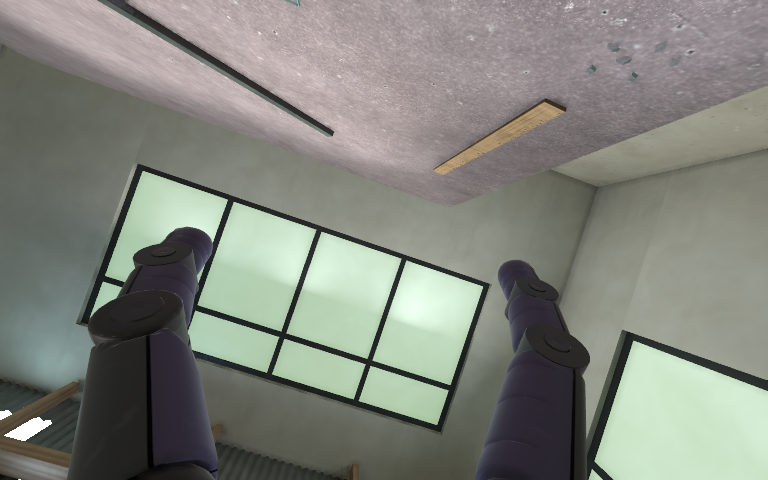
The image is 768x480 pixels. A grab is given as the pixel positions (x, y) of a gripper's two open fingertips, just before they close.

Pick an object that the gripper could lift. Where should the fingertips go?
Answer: [[496, 119], [533, 134]]

